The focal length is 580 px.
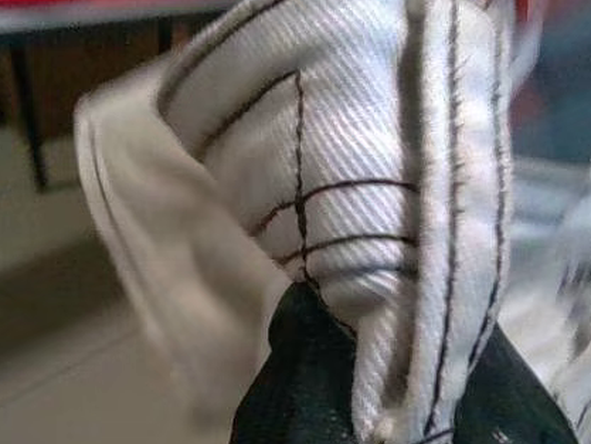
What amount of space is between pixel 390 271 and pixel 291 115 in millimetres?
22

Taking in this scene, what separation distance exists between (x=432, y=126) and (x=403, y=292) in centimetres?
1.8

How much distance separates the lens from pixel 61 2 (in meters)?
0.48

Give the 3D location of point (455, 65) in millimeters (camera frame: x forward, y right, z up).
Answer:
(63, 18, 17)

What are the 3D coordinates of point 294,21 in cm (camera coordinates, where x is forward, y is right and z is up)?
(6.6, 0.0, 2.2)

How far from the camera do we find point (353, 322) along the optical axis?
0.06 metres

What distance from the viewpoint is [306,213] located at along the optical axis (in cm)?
6.5

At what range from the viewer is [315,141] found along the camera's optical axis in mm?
63

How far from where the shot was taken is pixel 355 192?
61mm

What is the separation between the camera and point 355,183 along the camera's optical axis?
6.1 cm

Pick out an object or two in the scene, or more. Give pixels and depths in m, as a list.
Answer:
- waistband (421,318): 0.058 m

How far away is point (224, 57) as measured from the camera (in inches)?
2.82

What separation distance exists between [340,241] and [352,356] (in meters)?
0.01

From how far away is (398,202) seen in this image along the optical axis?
0.196ft
